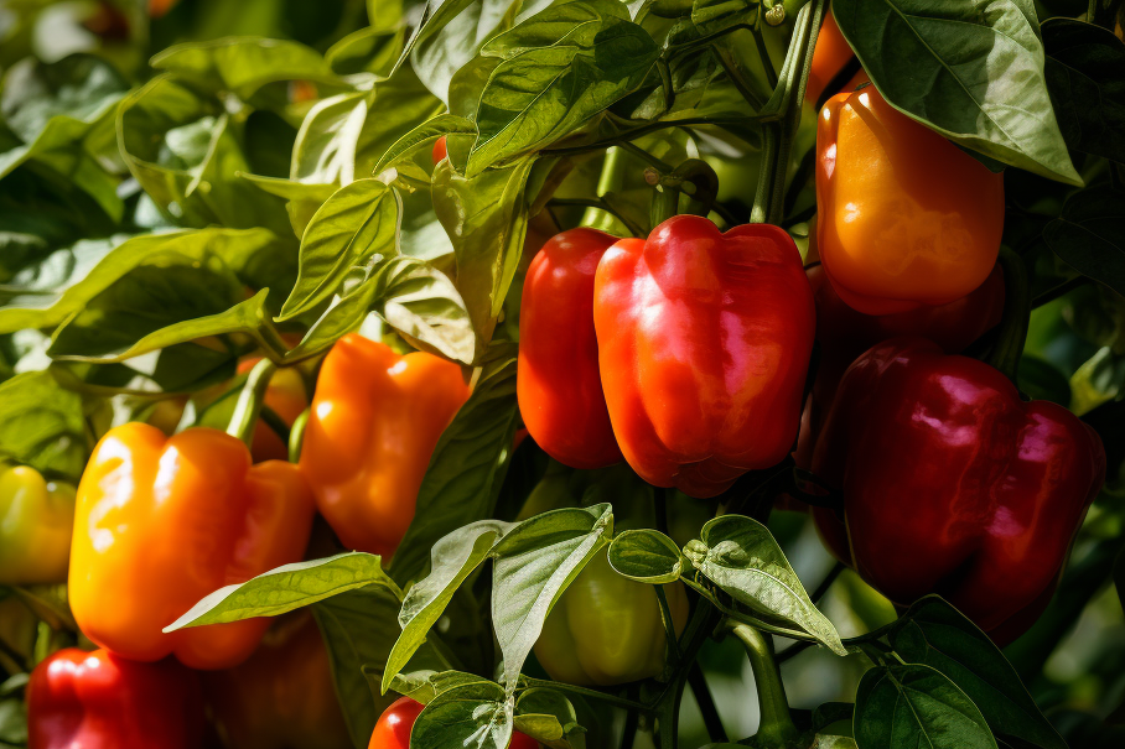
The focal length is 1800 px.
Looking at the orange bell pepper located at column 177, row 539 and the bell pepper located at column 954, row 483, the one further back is the orange bell pepper.
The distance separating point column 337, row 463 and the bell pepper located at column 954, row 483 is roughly twenty-four centimetres.
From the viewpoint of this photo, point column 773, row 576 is fifty-four centimetres away.
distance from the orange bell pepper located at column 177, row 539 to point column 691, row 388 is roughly twenty-three centimetres
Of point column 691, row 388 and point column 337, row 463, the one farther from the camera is point column 337, row 463.
